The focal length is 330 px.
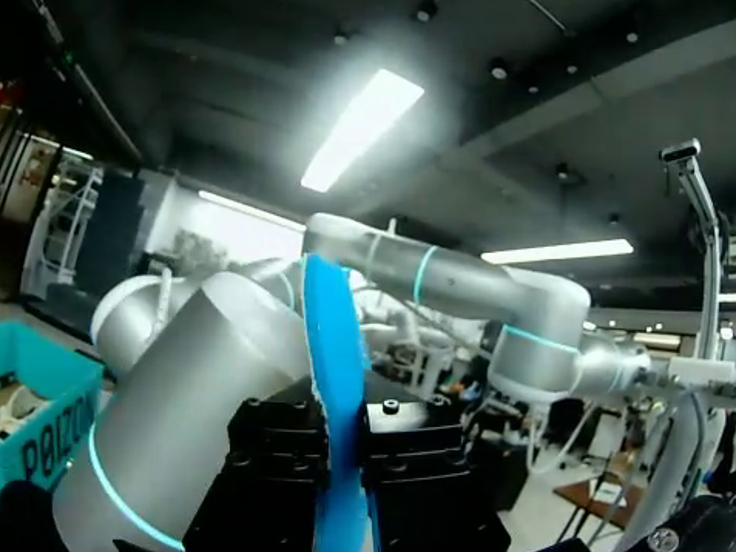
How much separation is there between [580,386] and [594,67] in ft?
6.269

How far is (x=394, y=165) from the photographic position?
356.7 cm

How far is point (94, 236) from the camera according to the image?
1.373 metres

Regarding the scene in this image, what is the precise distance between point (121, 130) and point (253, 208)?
257.9cm

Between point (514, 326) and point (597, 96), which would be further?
point (597, 96)

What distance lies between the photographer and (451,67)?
203.3 cm

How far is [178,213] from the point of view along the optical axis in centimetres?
475.3

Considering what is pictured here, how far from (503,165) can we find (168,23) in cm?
355.3

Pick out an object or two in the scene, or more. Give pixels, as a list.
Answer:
- insole (335, 387)

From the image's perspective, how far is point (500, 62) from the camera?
72.12 inches

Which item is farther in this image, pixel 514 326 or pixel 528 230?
pixel 528 230

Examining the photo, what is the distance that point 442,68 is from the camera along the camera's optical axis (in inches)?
81.75

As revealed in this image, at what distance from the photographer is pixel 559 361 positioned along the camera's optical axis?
394 mm

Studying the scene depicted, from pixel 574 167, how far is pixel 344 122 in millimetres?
2168

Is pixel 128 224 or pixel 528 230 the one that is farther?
pixel 528 230

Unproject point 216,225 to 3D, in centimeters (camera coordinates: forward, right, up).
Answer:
(494.2, -248.9, 81.0)

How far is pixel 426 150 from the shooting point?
312.3 cm

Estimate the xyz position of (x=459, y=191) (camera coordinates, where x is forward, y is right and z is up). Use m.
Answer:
(3.564, 1.055, 0.949)
